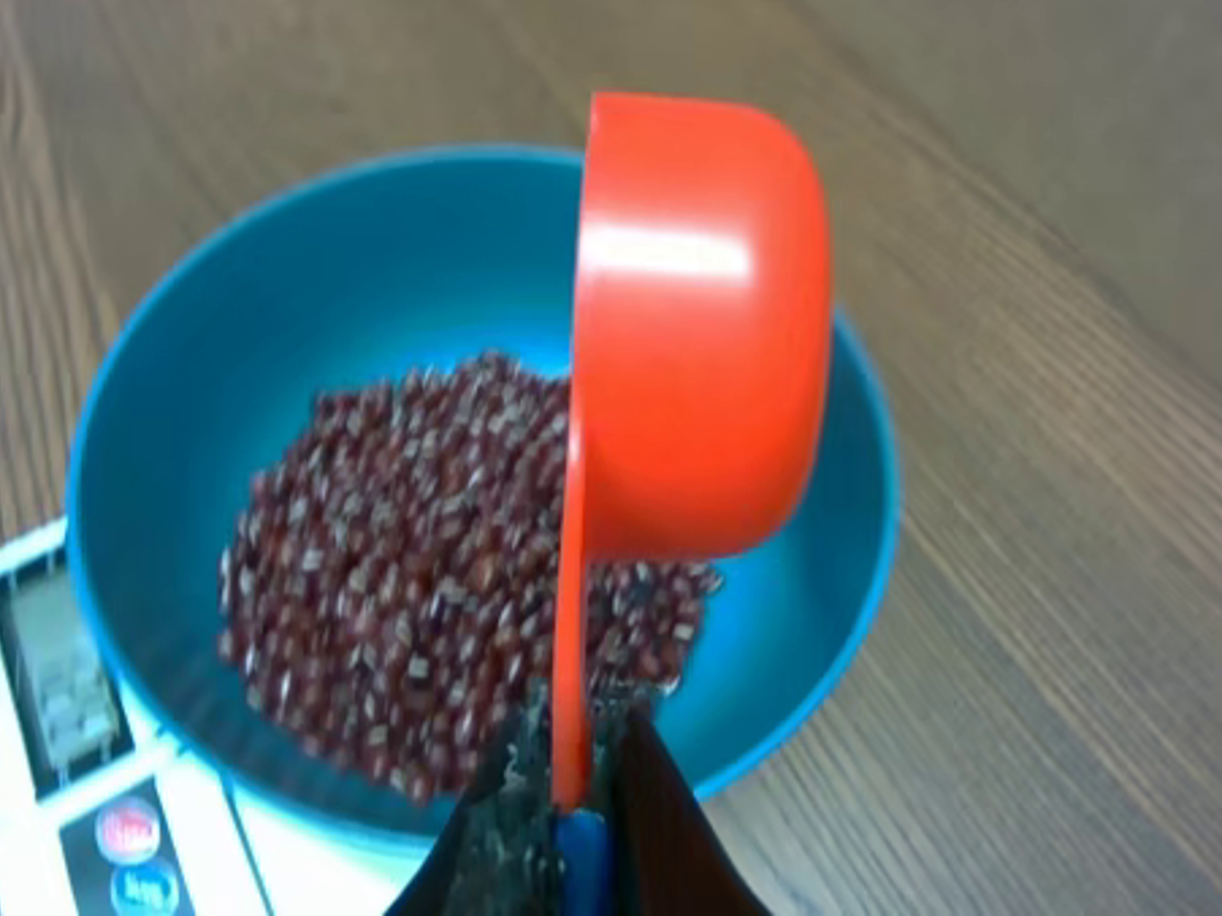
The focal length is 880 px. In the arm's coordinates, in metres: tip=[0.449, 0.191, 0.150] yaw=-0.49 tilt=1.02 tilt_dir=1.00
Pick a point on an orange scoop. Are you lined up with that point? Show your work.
Orange scoop: pixel (700, 323)
Spot straight below the gripper: (518, 899)
Gap right in the image ≈ 0.007 m
Gap up in the image ≈ 0.039 m
Image right, in the arm's axes = (cos(yaw), sin(yaw)) = (cos(-0.49), sin(-0.49)) = (0.882, -0.471)
Image up, in the arm's axes = (-sin(yaw), cos(yaw)) = (0.471, 0.882)
Move = gap right · image right + gap up · image up = 0.007 · (0.882, -0.471) + 0.039 · (0.471, 0.882) = (0.025, 0.031) m
Goal = tip + move = (0.449, 0.191) + (0.025, 0.031) = (0.474, 0.222) m
Length of the move = √(0.025² + 0.031²) = 0.040 m
Lined up (within 0.02 m)? 0.040 ≥ 0.02, so no
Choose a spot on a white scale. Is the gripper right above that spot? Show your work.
White scale: pixel (98, 825)
Spot straight below the gripper: (518, 899)
Gap right in the image ≈ -0.102 m
Gap up in the image ≈ 0.013 m
Image right, in the arm's axes = (cos(yaw), sin(yaw)) = (cos(-0.49), sin(-0.49)) = (0.882, -0.471)
Image up, in the arm's axes = (-sin(yaw), cos(yaw)) = (0.471, 0.882)
Move = gap right · image right + gap up · image up = -0.102 · (0.882, -0.471) + 0.013 · (0.471, 0.882) = (-0.084, 0.060) m
Goal = tip + move = (0.449, 0.191) + (-0.084, 0.060) = (0.365, 0.251) m
Length of the move = √((-0.084)² + 0.060²) = 0.103 m
Lined up (within 0.02 m)? 0.103 ≥ 0.02, so no
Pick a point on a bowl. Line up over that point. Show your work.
Bowl: pixel (394, 269)
Spot straight below the gripper: (518, 899)
Gap right in the image ≈ -0.046 m
Gap up in the image ≈ 0.146 m
Image right, in the arm's axes = (cos(yaw), sin(yaw)) = (cos(-0.49), sin(-0.49)) = (0.882, -0.471)
Image up, in the arm's axes = (-sin(yaw), cos(yaw)) = (0.471, 0.882)
Move = gap right · image right + gap up · image up = -0.046 · (0.882, -0.471) + 0.146 · (0.471, 0.882) = (0.028, 0.150) m
Goal = tip + move = (0.449, 0.191) + (0.028, 0.150) = (0.477, 0.341) m
Length of the move = √(0.028² + 0.150²) = 0.153 m
Already lined up (within 0.02 m)? 0.153 ≥ 0.02, so no
